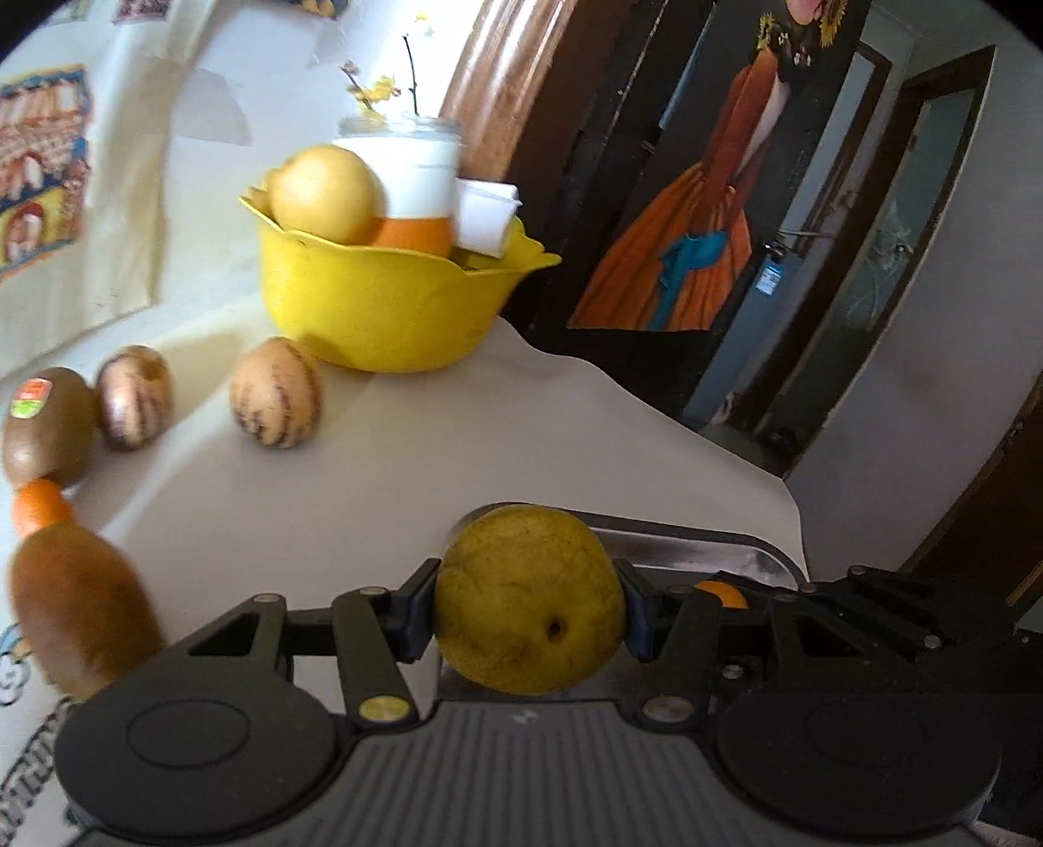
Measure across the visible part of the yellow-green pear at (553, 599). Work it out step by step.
True size: about 4.7 cm
Edge pixels: (434, 599), (625, 599)
Size in the image = 625 - 434 = 191 px
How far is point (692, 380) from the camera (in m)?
1.31
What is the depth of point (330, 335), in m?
0.26
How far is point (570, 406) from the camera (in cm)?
36.3
